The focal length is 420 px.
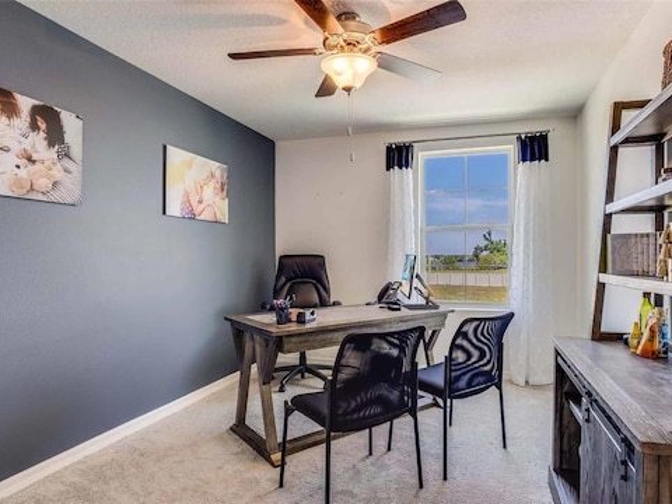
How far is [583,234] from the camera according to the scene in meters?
3.62

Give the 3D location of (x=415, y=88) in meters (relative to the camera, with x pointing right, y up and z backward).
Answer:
(0.62, 1.28, -3.26)

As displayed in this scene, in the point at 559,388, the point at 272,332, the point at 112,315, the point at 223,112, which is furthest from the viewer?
the point at 223,112

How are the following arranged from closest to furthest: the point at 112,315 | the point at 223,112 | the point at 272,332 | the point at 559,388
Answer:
the point at 559,388, the point at 272,332, the point at 112,315, the point at 223,112

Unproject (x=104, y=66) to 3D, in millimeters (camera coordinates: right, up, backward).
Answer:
(-1473, 1187, -2766)

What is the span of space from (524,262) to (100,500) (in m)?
3.54

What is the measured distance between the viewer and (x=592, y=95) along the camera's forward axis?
3.22m

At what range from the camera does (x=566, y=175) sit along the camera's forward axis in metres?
3.82

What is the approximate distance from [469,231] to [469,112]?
115 cm

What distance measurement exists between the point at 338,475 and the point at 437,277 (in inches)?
98.9

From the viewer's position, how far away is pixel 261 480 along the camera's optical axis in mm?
2253

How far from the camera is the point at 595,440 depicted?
1.36m

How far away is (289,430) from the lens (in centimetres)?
287

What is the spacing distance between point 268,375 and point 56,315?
49.1 inches

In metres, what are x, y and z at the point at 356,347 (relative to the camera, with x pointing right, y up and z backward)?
(0.10, -0.44, -1.91)

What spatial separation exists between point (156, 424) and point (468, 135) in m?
3.68

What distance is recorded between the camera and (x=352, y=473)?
7.50 feet

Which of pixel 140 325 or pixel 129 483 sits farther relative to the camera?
pixel 140 325

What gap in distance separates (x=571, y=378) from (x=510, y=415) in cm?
156

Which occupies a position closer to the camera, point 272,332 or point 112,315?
point 272,332

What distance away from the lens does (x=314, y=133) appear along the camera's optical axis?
4533 mm

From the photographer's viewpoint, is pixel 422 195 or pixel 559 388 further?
pixel 422 195

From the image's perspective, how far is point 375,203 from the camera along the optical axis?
175 inches
